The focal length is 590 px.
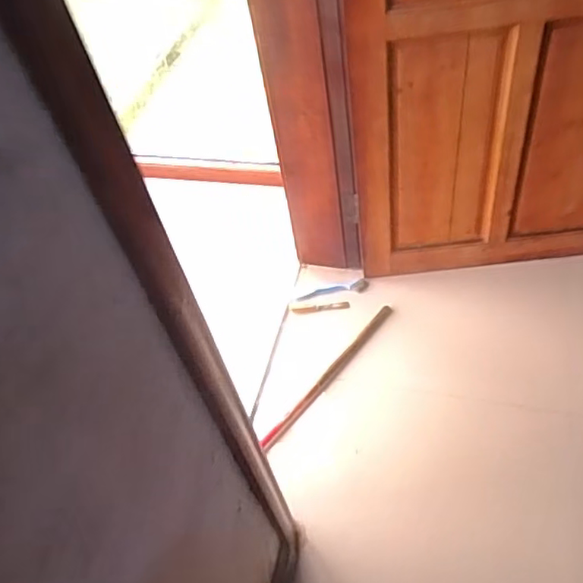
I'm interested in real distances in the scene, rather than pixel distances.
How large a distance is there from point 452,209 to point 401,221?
143mm

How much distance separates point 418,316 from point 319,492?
22.70 inches

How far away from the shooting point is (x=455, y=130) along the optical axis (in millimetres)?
1408

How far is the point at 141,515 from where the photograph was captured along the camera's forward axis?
65.1cm

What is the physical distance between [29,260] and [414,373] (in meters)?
1.269

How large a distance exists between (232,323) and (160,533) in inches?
37.93

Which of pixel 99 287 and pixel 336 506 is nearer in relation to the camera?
pixel 99 287

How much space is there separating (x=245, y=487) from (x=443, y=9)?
0.991m

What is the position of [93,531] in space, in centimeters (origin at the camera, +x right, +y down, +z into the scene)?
(-18.1, 22.1, 56.2)

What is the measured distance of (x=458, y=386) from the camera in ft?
5.158

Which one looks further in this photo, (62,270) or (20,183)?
(62,270)

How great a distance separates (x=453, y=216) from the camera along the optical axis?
162.6 cm

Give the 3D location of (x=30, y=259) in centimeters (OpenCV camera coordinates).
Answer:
(-19.4, -2.3, 45.9)

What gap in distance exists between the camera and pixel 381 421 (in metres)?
1.495

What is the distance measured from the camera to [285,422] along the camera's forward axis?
1488 mm

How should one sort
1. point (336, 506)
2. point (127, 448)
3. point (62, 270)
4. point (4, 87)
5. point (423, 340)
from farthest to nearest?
1. point (423, 340)
2. point (336, 506)
3. point (127, 448)
4. point (62, 270)
5. point (4, 87)

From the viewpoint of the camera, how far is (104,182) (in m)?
0.520

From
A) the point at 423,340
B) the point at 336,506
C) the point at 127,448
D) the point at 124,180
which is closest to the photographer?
the point at 124,180

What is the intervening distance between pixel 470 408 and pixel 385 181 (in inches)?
24.58

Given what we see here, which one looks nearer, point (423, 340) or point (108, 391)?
point (108, 391)

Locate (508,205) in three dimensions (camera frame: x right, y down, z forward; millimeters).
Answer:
(591, -234, 1573)

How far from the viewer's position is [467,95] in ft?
4.392

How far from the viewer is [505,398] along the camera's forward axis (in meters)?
1.525
